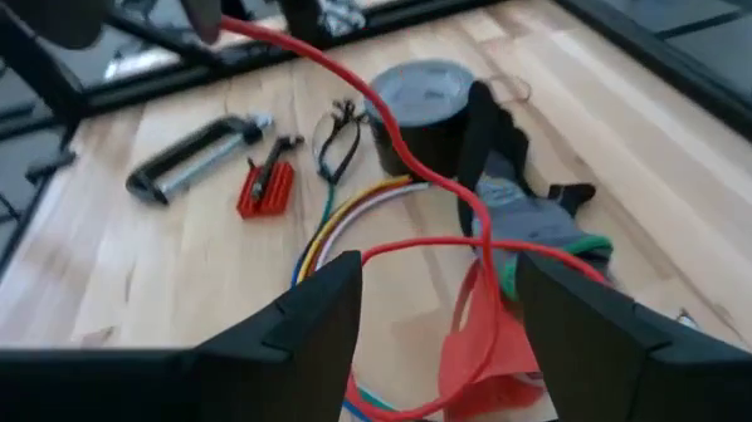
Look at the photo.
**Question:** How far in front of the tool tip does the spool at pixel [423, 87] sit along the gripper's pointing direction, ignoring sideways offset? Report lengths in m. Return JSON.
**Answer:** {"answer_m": 0.332}

